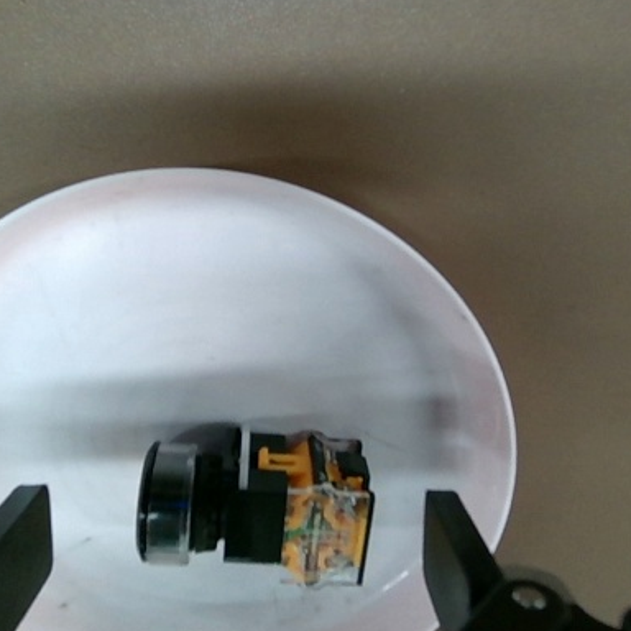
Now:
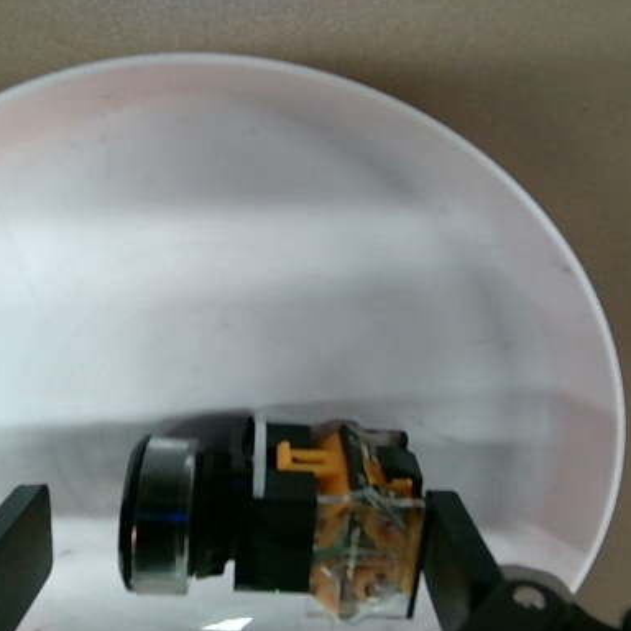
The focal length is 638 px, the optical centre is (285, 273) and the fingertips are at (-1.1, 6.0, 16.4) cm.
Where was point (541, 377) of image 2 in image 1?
[454, 394]
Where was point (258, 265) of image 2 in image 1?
[238, 312]
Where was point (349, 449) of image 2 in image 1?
[314, 453]
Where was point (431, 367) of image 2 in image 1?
[373, 388]
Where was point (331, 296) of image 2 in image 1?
[296, 335]
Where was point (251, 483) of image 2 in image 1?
[238, 479]
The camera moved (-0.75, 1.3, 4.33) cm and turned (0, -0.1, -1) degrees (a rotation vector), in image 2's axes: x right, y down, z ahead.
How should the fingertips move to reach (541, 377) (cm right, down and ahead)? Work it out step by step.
Same point in image 1: (454, 394)
Lens distortion: small
Corrected for the turn = (454, 394) rotated by (0, 0.1, 1) degrees = (453, 397)
Shift in x = 453 − 541 = -88 px
Pixels from centre = 453 − 285 = 168 px
Depth = (focal length × move right − pixels from centre × move ahead) / shift = (638 × (-0.75) − 168 × 4.33) / (-88) = (-478.5 − 727.44) / (-88) = -1205.94 / (-88) = 13.7 cm
Right of the camera = (x − centre x) × depth / focal length = (541 − 285) × 13.7 / 638 = 5.5 cm
Down from the camera = (y − centre y) × depth / focal length = (377 − 273) × 13.7 / 638 = 2.2 cm
Offset = (right, down, depth) − fingertips = (5.5, 2.2, 13.7) − (-1.1, 6.0, 16.4) = (6.6, -3.8, -2.7) cm
Between the fingers? no
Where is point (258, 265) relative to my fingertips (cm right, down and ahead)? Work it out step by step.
Same point in image 1: (238, 312)
Lens distortion: small
Corrected for the turn = (238, 312) rotated by (0, 0.1, 1) degrees = (238, 311)
Shift in y = 311 − 265 = 46 px
Pixels from centre = 311 − 273 = 38 px
Depth = (focal length × move down − pixels from centre × move ahead) / shift = (638 × 1.3 − 38 × 4.33) / 46 = (829.4 − 164.54) / 46 = 664.86 / 46 = 14.5 cm
Right of the camera = (x − centre x) × depth / focal length = (258 − 285) × 14.5 / 638 = -0.6 cm
Down from the camera = (y − centre y) × depth / focal length = (265 − 273) × 14.5 / 638 = -0.2 cm
Offset = (right, down, depth) − fingertips = (-0.6, -0.2, 14.5) − (-1.1, 6.0, 16.4) = (0.5, -6.2, -1.9) cm
Between the fingers? no
